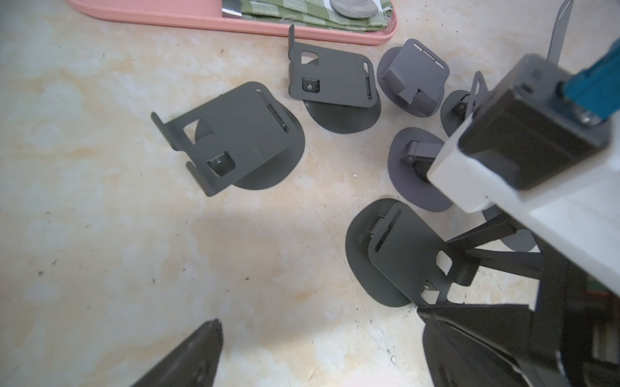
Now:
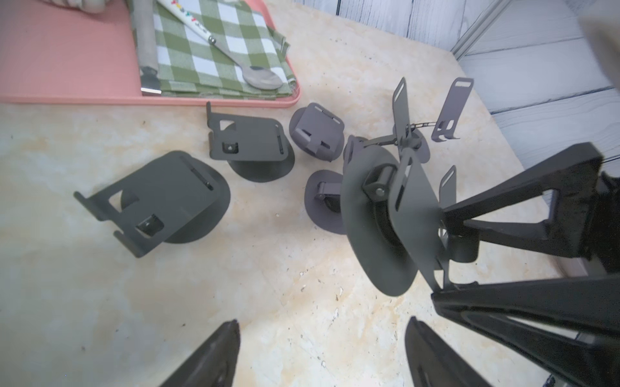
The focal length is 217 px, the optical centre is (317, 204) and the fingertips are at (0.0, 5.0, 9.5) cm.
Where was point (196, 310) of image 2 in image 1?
[260, 265]
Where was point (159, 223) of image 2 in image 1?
[231, 162]
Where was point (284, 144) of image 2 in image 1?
[373, 88]
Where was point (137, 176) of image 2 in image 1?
[212, 105]
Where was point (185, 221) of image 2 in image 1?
[257, 164]
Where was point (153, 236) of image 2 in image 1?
[223, 176]
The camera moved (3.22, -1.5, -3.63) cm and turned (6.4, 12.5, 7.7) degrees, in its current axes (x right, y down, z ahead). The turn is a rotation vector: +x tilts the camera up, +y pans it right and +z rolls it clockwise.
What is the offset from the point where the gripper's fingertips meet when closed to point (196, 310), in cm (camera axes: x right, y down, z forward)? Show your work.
Match in image 1: (260, 265)
Lens distortion: small
Corrected for the turn = (260, 265) rotated by (-6.4, -12.5, -7.7) degrees = (214, 310)
Shift in x = 214 - 196 = 18 px
Pixels from centre = 214 - 317 = -103 px
Depth = (focal length * move right - pixels from centre * move ahead) / shift = (217 * 3.22 - (-103) * (-3.63)) / 18 = (698.74 - 373.89) / 18 = 324.85 / 18 = 18.0 cm
Right of the camera: about -10.0 cm
Down from the camera: about 8.2 cm
Offset = (right, down, depth) - fingertips = (-10.0, 8.2, 18.0) - (0.0, 5.0, 9.5) = (-10.0, 3.2, 8.5) cm
Between the fingers? no
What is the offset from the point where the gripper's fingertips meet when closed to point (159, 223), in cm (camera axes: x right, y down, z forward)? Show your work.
Match in image 1: (231, 162)
Lens distortion: small, but non-square pixels can throw off triangulation
Depth by eye: about 17.9 cm
Right of the camera: about -13.1 cm
Down from the camera: about 1.4 cm
Offset = (right, down, depth) - fingertips = (-13.1, 1.4, 17.9) - (0.0, 5.0, 9.5) = (-13.1, -3.6, 8.4) cm
Between the fingers? no
